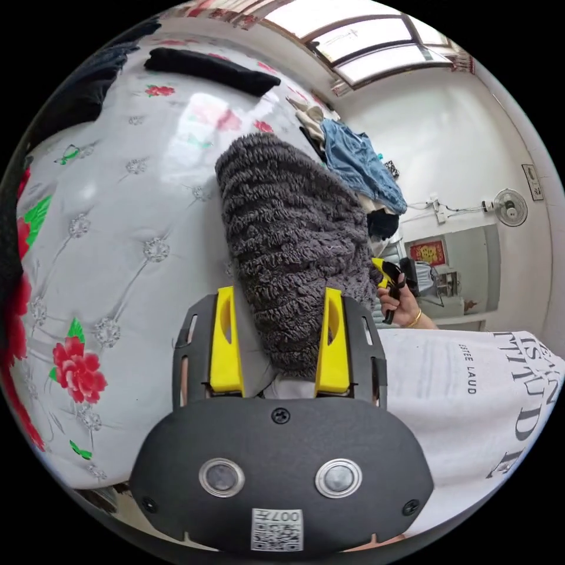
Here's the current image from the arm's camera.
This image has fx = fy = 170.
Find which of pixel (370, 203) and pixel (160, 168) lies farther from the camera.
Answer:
Between pixel (370, 203) and pixel (160, 168), the one lying at greater depth is pixel (370, 203).
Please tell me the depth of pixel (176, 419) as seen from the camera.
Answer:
The range from the camera to pixel (176, 419) is 40mm.
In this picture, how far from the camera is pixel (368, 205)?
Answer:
The distance between the lens and pixel (368, 205) is 562mm.
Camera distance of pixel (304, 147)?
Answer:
Pixel (304, 147) lies at roughly 453mm from the camera.
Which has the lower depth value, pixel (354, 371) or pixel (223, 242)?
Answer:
Of pixel (354, 371) and pixel (223, 242), the lower depth value goes to pixel (354, 371).
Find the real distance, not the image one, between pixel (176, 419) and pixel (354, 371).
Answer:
The distance separating pixel (176, 419) and pixel (354, 371) is roughly 76mm.
